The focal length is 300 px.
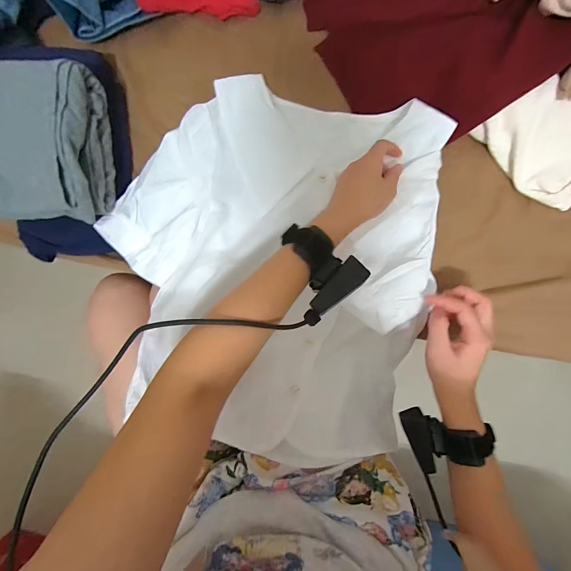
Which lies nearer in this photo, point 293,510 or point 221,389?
point 221,389

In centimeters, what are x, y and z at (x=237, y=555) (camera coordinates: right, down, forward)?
(-4.8, 27.0, 29.5)

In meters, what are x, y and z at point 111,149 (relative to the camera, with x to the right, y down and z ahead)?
(-0.223, -0.174, 0.378)

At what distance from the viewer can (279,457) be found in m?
0.349

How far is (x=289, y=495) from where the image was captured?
0.345 meters

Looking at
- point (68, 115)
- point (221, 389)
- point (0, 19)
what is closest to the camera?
point (221, 389)

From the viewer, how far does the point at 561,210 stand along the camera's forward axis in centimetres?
38.9

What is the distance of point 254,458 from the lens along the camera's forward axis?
377 mm

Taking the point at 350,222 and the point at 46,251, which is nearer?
the point at 350,222

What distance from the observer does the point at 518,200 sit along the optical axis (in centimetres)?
38.9

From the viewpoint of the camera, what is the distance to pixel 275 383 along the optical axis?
369 mm

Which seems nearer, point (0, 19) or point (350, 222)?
point (350, 222)

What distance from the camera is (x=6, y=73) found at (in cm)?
30.8

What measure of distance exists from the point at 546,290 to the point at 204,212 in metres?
0.501

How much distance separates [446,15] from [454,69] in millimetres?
93

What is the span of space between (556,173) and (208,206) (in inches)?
17.55

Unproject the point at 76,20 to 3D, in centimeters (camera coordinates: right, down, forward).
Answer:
(-26.7, -34.0, 37.8)

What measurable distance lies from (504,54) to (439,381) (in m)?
0.383

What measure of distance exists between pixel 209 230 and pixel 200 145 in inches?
4.54

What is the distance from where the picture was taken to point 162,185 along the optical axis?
1.306 feet

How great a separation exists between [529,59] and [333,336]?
1.273 feet

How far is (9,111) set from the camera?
1.021 feet

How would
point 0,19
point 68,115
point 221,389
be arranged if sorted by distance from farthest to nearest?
point 0,19, point 68,115, point 221,389
